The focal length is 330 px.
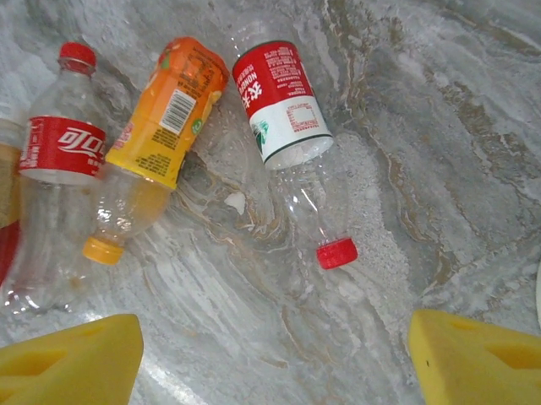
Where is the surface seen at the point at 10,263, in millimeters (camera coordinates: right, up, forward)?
(-222, -52, 277)

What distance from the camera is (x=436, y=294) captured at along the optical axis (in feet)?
0.96

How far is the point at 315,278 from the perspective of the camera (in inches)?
11.82

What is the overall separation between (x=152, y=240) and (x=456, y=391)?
0.29 meters

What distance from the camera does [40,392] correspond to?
0.182 ft

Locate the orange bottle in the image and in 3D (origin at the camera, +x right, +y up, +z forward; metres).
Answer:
[165, 126], at (-0.087, 0.063, 0.271)

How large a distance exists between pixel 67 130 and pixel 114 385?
0.26 m

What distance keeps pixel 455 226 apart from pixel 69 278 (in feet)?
1.20

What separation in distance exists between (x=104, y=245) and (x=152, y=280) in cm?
5.9

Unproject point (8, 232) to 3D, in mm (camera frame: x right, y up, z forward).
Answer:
(-223, -25, 277)

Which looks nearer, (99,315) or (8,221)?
(8,221)

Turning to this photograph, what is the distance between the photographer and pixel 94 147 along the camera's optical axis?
11.42 inches

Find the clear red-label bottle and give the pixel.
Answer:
(283, 110)

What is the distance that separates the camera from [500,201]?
30.2 cm

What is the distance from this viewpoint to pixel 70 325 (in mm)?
305

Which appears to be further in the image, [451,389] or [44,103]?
[44,103]

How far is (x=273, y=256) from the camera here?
0.30 m

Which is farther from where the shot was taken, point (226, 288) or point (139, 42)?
point (139, 42)

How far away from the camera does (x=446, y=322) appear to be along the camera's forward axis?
80 mm
